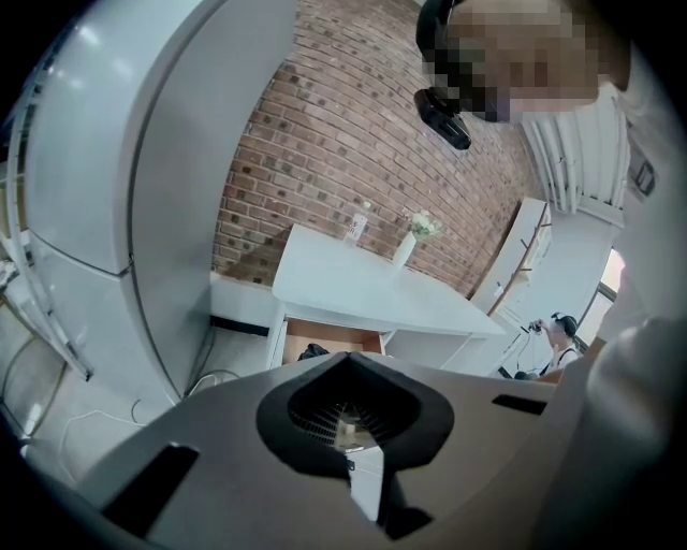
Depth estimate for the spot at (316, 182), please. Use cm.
67.9

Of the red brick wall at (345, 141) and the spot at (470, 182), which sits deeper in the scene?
spot at (470, 182)

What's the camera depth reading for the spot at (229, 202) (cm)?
60.6

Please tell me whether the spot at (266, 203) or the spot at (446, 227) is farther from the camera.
spot at (446, 227)

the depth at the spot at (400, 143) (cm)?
67.7

